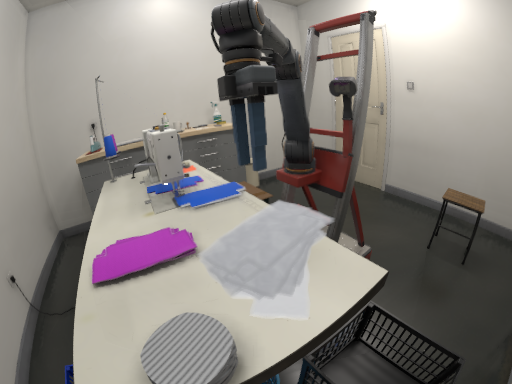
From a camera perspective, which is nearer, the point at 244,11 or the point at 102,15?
the point at 244,11

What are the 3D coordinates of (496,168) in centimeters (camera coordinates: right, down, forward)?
(226.2, -22.1, 118.5)

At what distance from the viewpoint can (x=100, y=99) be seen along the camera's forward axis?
177.5 centimetres

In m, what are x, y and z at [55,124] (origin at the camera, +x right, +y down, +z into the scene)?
(-2.085, -0.702, 1.559)

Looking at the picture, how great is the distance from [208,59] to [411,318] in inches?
118.97

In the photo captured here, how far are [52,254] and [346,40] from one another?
414.3cm

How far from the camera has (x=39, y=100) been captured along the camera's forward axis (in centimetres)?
136.5

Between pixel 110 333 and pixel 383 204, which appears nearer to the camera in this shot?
pixel 110 333

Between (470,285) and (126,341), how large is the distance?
1828 mm

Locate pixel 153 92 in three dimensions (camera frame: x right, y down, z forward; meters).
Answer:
(-1.117, -1.084, 2.071)

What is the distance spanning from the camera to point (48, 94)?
55.52 inches

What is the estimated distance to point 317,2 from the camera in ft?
7.456

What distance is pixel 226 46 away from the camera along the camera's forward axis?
30.9 centimetres

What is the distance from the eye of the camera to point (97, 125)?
1.842m

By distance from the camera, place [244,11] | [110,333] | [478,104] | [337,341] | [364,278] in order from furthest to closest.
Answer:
1. [478,104]
2. [337,341]
3. [364,278]
4. [244,11]
5. [110,333]

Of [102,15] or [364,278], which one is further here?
[102,15]

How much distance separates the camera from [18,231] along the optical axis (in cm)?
99.2

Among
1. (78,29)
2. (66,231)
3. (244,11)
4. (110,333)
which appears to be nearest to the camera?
(110,333)

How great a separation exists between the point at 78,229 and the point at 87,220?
0.168m

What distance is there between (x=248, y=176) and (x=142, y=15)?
235.8 centimetres

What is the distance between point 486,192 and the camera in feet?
4.343

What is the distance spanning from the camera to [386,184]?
2405mm

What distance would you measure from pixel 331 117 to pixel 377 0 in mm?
1764
